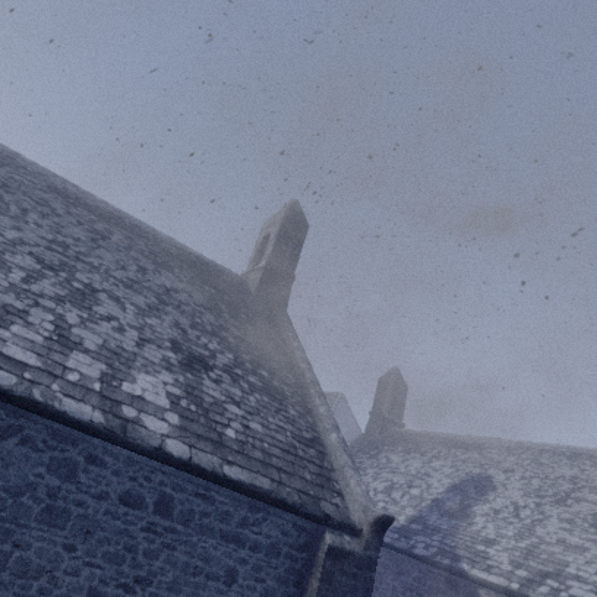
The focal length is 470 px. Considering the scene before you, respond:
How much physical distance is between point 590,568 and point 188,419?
14.0 meters

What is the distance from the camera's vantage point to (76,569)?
7.15 metres

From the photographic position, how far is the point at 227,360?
11557mm

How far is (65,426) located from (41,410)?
1.68 feet

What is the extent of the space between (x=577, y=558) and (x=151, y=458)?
14.9 metres

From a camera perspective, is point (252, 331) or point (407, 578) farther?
point (407, 578)

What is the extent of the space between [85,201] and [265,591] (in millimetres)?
11108

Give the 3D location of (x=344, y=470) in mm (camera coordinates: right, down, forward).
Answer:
(897, 3608, 10842)

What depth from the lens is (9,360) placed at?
7151mm

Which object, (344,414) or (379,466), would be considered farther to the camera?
(344,414)

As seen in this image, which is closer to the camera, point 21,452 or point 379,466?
point 21,452

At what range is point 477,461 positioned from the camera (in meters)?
24.6

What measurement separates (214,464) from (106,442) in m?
1.91

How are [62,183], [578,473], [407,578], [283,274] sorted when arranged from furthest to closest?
[578,473], [407,578], [283,274], [62,183]

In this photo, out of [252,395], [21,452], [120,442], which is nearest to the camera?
[21,452]

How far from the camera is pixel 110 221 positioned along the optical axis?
13.6m

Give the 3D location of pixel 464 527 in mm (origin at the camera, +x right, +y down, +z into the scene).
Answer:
(6089, 8470, 19913)

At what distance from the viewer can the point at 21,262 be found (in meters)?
9.14

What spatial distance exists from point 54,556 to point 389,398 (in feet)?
90.0

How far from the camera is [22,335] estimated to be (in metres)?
7.71

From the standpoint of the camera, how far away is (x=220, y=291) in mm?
14485

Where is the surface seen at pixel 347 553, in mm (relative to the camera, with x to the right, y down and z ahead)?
(802, 4568, 9410)

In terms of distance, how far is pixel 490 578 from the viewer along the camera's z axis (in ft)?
55.5
